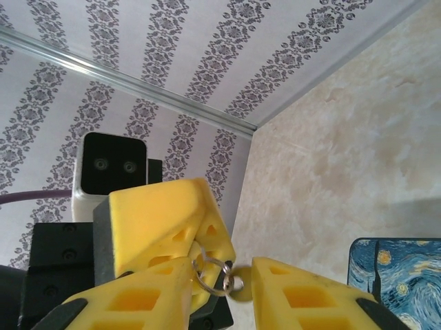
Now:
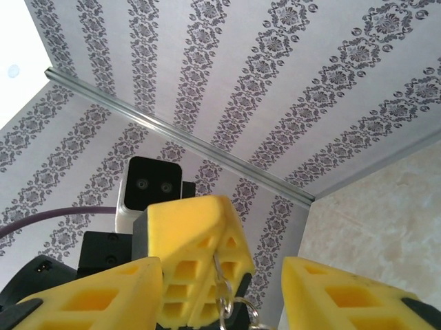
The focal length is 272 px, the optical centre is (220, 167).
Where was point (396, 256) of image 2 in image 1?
[324, 169]
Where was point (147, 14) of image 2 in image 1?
out of view
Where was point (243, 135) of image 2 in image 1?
[174, 65]
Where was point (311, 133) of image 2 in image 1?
[243, 56]
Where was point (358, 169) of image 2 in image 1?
[294, 92]
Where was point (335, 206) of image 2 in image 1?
[273, 132]
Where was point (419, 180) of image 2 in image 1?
[345, 94]
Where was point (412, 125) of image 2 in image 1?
[340, 37]
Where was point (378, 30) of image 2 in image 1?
out of view
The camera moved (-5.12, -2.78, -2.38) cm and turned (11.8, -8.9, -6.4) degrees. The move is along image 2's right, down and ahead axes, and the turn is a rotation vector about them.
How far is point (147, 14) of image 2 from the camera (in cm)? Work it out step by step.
Match in image 1: out of view, so can't triangulate
Depth by eye: about 55.9 cm
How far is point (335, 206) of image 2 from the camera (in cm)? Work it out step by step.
Match in image 1: (273, 132)
Lens distortion: small
Corrected for the turn = (273, 132) rotated by (-11.8, 8.9, 6.4) degrees = (319, 197)
Shift in x = 319 - 335 = -16 px
Pixels from centre = 319 - 220 = 99 px
Depth = (focal length * move right - pixels from centre * move ahead) / shift = (272 * (-5.12) - 99 * (-2.38)) / (-16) = (-1392.64 - (-235.62)) / (-16) = -1157.02 / (-16) = 72.3 cm
